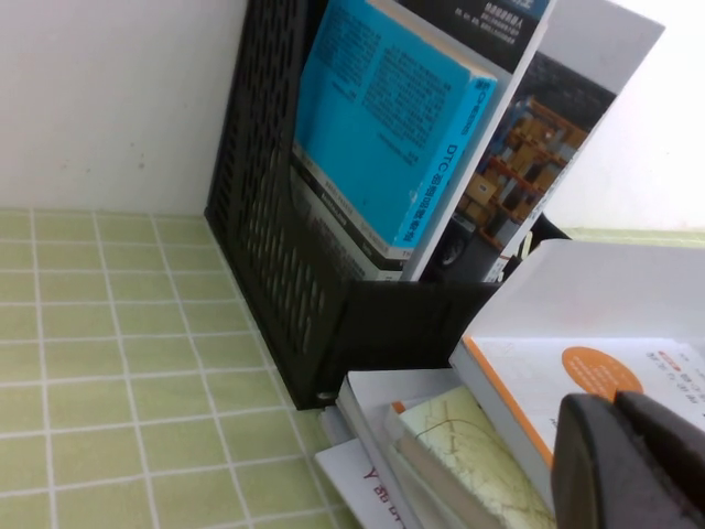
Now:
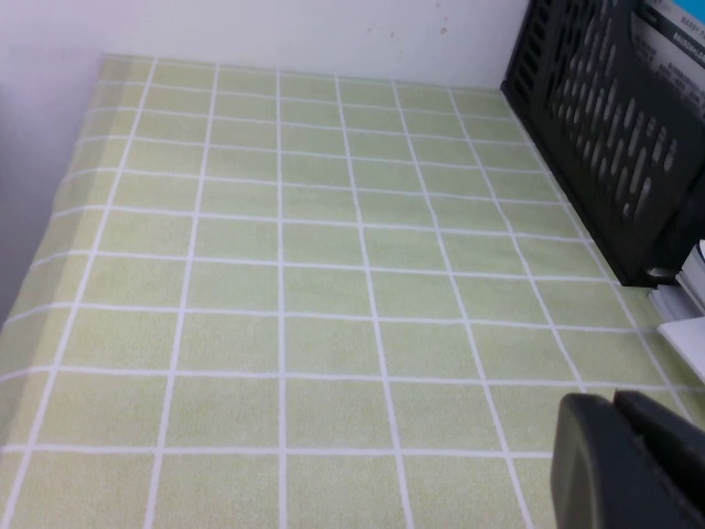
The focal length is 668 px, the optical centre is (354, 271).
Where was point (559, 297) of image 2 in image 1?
[240, 431]
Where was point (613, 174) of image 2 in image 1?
[286, 309]
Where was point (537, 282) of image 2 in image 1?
[221, 419]
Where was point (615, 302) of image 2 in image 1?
[289, 429]
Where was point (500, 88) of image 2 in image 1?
[204, 214]
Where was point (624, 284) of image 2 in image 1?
[298, 409]
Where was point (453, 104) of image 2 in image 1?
[156, 233]
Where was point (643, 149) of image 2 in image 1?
[304, 291]
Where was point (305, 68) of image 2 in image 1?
out of view
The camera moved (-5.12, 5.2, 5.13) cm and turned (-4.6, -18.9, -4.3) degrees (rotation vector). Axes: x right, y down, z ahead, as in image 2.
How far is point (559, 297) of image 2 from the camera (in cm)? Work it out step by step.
In image 1: (240, 431)
Lens distortion: small
With the camera's turn undone = (240, 431) rotated by (4.6, 18.9, 4.3) degrees = (453, 374)
Parallax in x = 453 - 559 = -106 px
Pixels from centre = 453 - 354 = 99 px
Depth = (focal length * move right - pixels from centre * move ahead) / parallax = (668 * (-5.12) - 99 * 5.13) / (-106) = (-3420.16 - 507.87) / (-106) = -3928.03 / (-106) = 37.1 cm
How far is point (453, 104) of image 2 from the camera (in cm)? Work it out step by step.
In image 1: (156, 233)
Lens distortion: small
With the camera's turn undone = (156, 233) rotated by (4.6, 18.9, 4.3) degrees = (386, 175)
Parallax in y = 175 - 104 = 71 px
Pixels from centre = 175 - 271 = -96 px
Depth = (focal length * move down - pixels from centre * move ahead) / parallax = (668 * 5.2 - (-96) * 5.13) / 71 = (3473.6 - (-492.48)) / 71 = 3966.08 / 71 = 55.9 cm
